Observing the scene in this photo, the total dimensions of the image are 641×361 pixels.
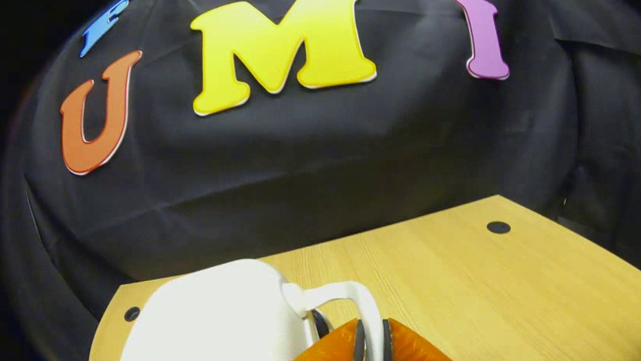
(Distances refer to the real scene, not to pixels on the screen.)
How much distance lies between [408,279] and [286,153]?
316 mm

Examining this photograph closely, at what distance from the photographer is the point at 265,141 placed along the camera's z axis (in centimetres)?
42.6

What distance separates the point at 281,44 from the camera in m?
0.382

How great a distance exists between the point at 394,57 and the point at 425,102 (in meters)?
0.123

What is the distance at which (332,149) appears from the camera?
17.47 inches

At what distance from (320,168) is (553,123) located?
70.9 cm

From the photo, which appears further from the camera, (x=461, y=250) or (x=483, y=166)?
(x=483, y=166)

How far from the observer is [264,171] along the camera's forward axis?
437 mm

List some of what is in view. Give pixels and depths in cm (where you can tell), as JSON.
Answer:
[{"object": "white suitcase", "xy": [208, 346]}, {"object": "bench", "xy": [504, 307], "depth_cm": 21.2}]

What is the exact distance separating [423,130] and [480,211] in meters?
0.256

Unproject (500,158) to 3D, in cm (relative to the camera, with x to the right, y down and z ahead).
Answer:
(43.6, -8.0, 49.1)

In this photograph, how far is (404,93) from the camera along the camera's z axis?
433 millimetres

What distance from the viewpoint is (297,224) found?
471 millimetres

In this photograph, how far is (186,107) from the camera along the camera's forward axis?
0.390 m

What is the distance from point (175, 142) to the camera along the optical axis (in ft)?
1.314

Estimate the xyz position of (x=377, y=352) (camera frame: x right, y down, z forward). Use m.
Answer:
(0.021, 0.086, 0.082)
